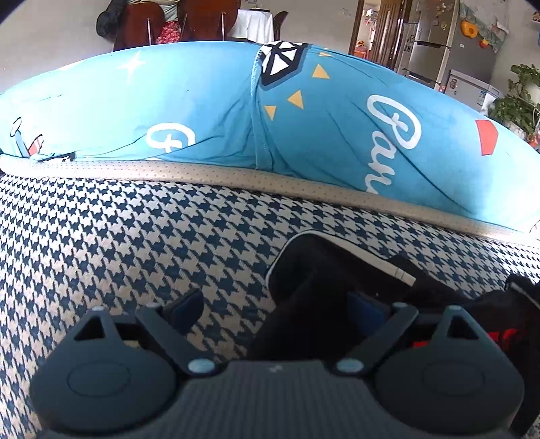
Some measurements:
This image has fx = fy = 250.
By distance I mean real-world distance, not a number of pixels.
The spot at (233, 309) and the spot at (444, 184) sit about 328 millimeters from each other.
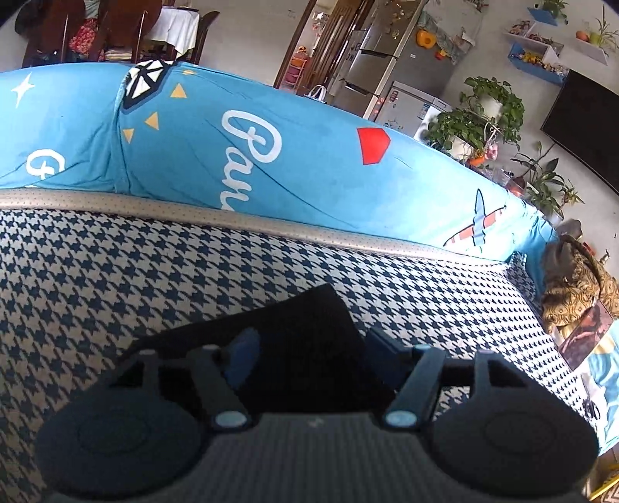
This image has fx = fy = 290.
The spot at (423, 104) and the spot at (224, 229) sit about 1723 millimeters from each other.
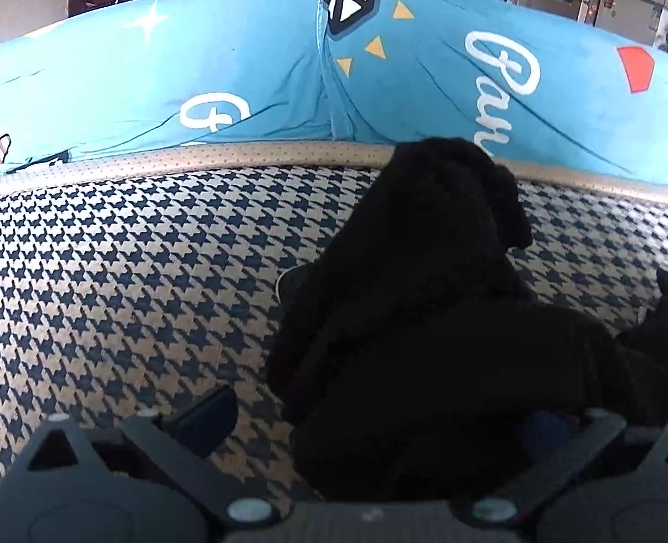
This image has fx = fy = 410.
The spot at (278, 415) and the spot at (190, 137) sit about 306 millimeters from each other.
